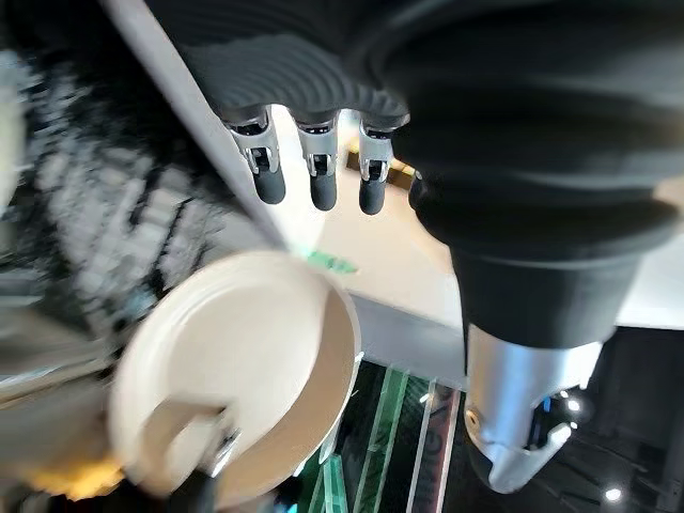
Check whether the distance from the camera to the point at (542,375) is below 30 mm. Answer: no
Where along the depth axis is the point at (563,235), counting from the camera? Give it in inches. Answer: 2.2 in
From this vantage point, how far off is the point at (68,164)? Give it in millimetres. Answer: 214 mm
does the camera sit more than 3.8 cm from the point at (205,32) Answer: yes
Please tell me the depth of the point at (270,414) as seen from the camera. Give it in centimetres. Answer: 32.6 cm
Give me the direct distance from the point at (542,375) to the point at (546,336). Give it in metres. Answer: 0.015 m
